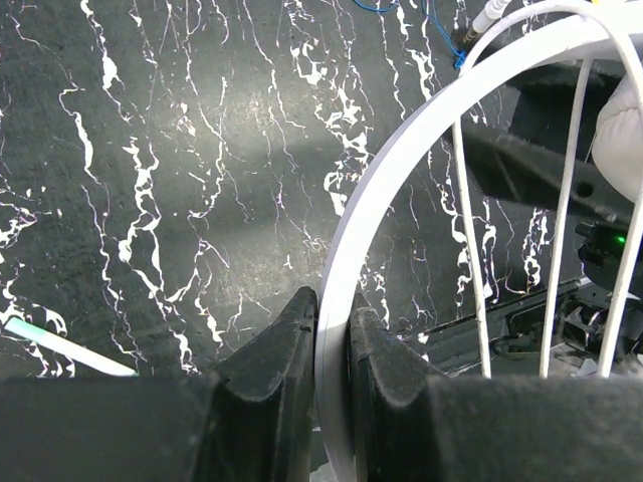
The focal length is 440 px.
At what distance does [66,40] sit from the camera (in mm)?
381

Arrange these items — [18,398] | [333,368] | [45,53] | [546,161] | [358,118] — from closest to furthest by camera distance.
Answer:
[18,398] → [333,368] → [546,161] → [45,53] → [358,118]

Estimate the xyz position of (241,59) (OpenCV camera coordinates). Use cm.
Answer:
(-7.7, -17.7, 42.7)

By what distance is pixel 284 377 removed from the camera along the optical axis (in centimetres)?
7.3

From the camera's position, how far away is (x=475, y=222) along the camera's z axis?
53.6cm

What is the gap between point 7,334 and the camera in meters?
0.399

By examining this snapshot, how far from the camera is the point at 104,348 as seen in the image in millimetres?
425

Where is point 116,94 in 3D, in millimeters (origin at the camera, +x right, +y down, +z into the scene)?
(-185, -132, 398)

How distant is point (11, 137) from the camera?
37.9 centimetres

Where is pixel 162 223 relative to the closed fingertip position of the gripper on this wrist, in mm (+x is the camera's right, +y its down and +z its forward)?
(-157, -36, 277)

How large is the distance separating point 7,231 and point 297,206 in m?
0.263

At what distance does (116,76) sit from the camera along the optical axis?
396mm

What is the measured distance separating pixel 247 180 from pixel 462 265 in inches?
11.20

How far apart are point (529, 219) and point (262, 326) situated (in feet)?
1.218

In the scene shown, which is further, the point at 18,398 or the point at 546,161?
the point at 546,161

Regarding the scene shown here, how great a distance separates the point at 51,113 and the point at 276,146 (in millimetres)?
200

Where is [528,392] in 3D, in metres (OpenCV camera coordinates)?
(0.016, 0.012, 0.032)

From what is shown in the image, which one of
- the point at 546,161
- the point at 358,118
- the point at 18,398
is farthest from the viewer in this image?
the point at 358,118

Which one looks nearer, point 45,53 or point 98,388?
point 98,388

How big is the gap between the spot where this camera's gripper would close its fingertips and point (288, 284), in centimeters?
32.8

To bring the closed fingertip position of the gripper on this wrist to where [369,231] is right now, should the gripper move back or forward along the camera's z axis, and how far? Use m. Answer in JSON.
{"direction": "back", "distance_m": 0.039}

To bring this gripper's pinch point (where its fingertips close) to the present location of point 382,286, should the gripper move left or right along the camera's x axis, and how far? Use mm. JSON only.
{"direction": "right", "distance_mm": 68}

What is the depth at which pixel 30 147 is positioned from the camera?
38.4 cm

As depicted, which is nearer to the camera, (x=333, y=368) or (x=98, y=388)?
(x=98, y=388)

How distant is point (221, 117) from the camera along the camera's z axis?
1.407 ft

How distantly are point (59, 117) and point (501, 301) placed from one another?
0.538 meters

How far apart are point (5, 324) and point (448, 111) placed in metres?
0.442
